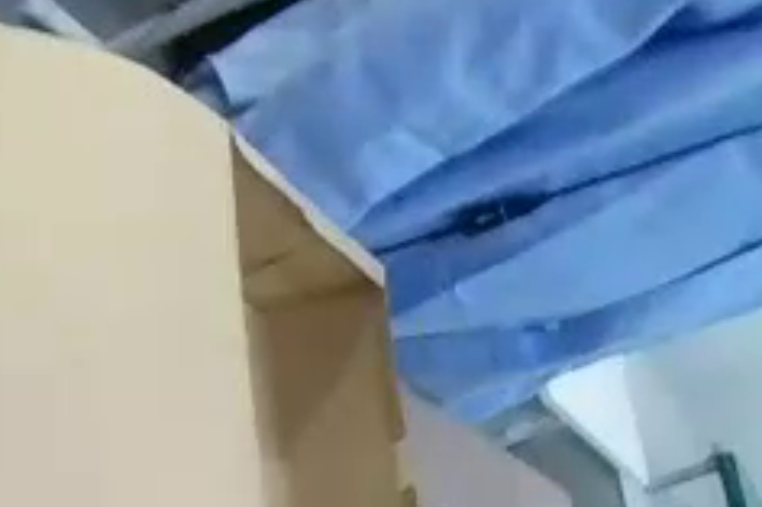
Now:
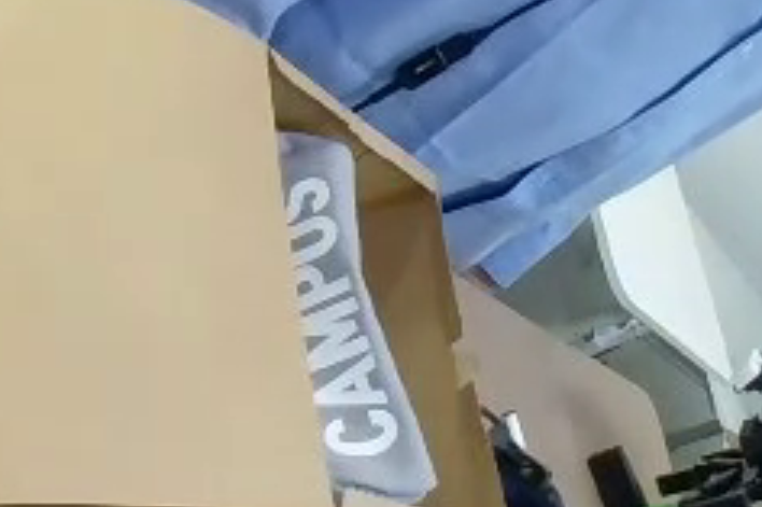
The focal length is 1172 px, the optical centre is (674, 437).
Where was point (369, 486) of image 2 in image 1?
out of view
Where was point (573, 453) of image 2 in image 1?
out of view
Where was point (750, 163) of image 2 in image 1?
hidden
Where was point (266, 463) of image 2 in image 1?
out of view
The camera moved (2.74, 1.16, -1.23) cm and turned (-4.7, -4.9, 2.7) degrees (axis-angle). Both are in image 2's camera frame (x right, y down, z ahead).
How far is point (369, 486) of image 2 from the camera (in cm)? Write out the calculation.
In image 1: out of view, so can't triangulate
Estimated depth ≈ 50.7 cm
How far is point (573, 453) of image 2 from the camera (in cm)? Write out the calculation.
In image 1: out of view, so can't triangulate
Estimated depth ≈ 102.1 cm
